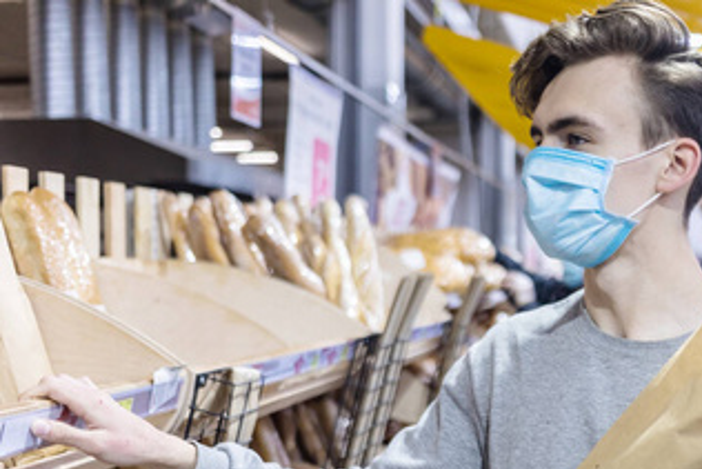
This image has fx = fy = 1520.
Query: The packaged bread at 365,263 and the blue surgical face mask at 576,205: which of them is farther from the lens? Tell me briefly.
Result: The packaged bread is more distant.
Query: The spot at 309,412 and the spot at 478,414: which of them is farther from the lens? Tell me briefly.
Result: The spot at 309,412 is more distant.
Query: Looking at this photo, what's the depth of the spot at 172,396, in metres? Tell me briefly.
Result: I'd estimate 1.79 metres.
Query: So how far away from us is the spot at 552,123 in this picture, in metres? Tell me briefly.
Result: That's 1.88 metres.
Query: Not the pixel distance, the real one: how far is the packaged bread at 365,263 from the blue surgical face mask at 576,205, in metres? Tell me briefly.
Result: That's roughly 1.28 metres.
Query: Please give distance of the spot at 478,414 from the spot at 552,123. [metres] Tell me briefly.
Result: Estimated: 0.38 metres.
